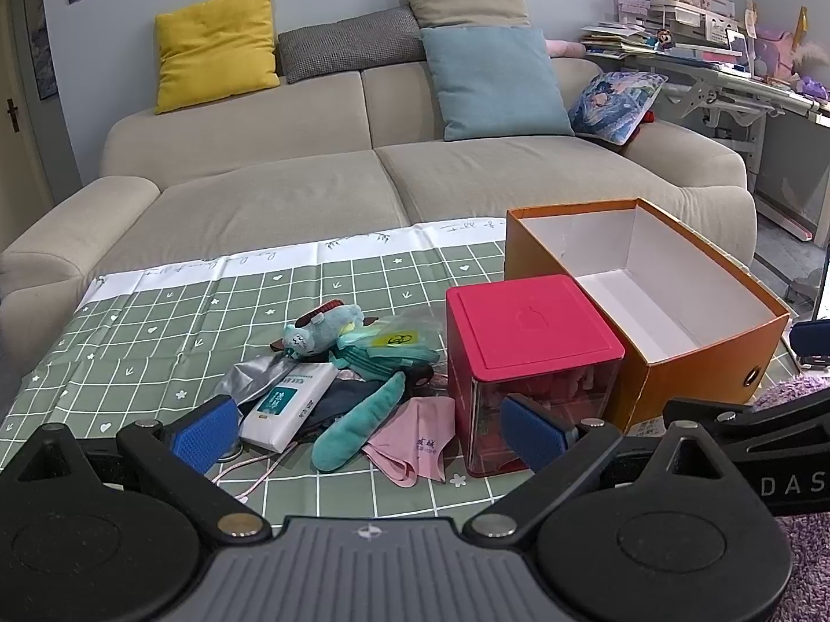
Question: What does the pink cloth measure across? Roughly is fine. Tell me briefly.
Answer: Roughly 7cm.

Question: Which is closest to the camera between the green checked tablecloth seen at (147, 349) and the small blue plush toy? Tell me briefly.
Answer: The small blue plush toy is closer.

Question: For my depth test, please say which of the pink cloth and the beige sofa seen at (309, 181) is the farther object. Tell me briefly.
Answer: The beige sofa is the more distant one.

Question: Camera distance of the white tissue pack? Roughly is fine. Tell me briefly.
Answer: Roughly 37cm from the viewpoint.

